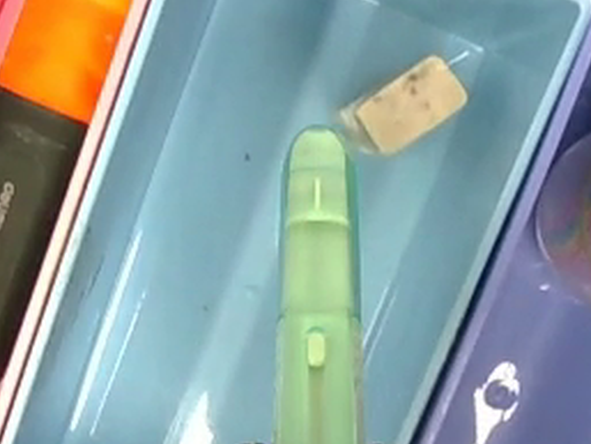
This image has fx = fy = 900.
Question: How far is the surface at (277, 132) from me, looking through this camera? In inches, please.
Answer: 9.3

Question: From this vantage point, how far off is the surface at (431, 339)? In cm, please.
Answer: 17.7

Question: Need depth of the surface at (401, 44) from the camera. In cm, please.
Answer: 23.4

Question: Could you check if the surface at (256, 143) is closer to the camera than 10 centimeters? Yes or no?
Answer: No.

